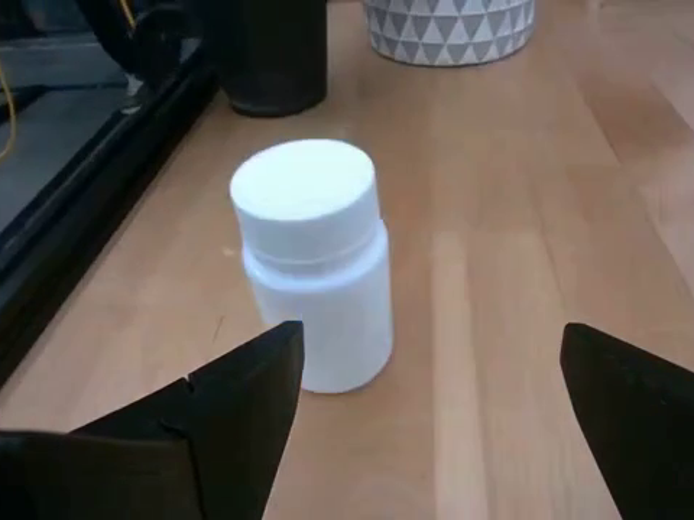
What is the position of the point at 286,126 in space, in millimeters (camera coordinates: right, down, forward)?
(-36, -81, 288)

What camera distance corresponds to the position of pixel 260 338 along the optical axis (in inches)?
3.75

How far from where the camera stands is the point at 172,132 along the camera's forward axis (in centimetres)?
28.3

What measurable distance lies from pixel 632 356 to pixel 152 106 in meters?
0.28

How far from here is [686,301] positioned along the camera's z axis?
0.533ft

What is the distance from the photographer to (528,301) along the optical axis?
0.558 feet

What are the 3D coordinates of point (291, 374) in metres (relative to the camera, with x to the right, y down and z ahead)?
(-0.012, 0.025, 0.101)

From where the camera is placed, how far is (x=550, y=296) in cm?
17.0

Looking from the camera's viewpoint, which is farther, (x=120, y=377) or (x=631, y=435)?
(x=120, y=377)

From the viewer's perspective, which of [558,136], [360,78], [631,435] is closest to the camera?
[631,435]

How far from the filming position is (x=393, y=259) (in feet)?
0.64

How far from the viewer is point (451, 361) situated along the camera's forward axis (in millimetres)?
155

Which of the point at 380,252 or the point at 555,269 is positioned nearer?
the point at 380,252

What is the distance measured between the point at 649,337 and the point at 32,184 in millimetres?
2432

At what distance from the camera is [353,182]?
11.5 cm

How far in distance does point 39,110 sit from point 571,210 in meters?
3.13

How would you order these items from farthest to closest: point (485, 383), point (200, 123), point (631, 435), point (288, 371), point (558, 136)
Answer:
point (200, 123), point (558, 136), point (485, 383), point (288, 371), point (631, 435)

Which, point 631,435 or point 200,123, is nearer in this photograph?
point 631,435

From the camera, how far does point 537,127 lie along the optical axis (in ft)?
0.86

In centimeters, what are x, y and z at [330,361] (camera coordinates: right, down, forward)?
(-0.5, 3.0, 14.0)

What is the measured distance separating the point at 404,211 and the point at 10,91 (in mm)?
3200

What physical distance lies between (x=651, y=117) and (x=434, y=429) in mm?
235

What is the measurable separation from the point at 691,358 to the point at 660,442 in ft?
0.33
